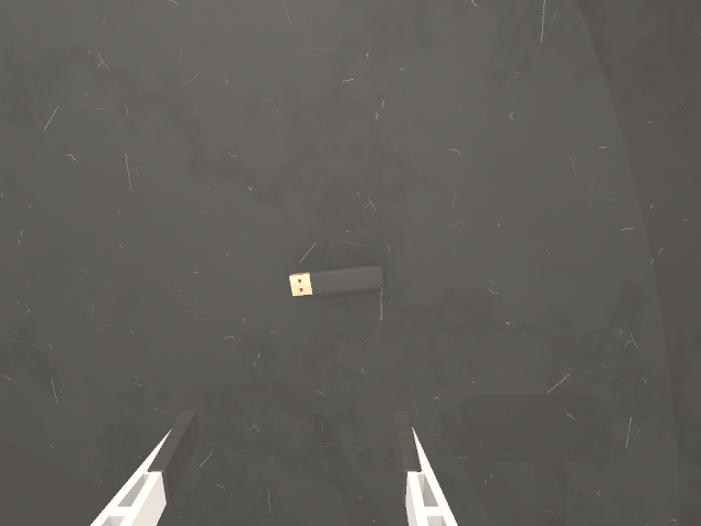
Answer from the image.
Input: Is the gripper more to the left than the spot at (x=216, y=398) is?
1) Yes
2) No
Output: 2) No
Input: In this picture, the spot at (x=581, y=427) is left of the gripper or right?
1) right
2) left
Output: 1) right
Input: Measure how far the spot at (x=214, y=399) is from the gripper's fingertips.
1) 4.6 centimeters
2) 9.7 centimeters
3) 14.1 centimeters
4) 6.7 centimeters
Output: 3) 14.1 centimeters
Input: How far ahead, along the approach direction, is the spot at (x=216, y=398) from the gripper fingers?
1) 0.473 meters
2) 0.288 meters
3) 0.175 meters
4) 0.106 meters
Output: 4) 0.106 meters
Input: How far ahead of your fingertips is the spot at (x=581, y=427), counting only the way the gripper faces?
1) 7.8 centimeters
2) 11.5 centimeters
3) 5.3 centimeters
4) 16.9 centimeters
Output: 1) 7.8 centimeters
